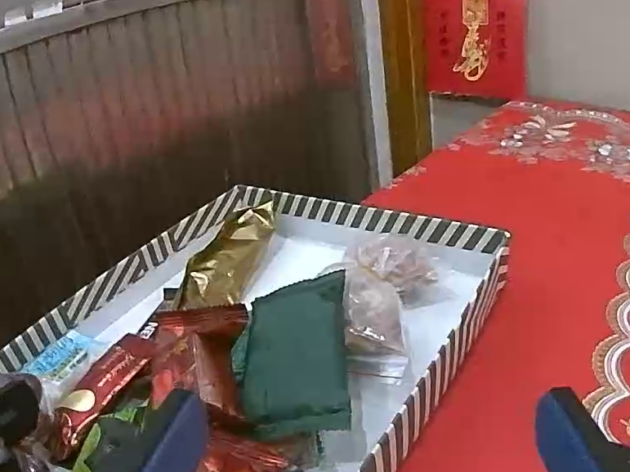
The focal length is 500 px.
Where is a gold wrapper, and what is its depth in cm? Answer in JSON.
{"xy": [220, 274], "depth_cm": 31.6}
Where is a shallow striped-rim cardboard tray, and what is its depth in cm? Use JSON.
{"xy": [119, 296], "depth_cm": 31.4}
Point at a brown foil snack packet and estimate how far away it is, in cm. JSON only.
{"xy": [129, 356], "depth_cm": 25.2}
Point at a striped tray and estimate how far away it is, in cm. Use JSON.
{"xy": [460, 242], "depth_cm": 31.4}
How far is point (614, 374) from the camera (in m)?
0.243
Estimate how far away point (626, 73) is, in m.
0.613
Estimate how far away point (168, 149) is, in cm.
49.9
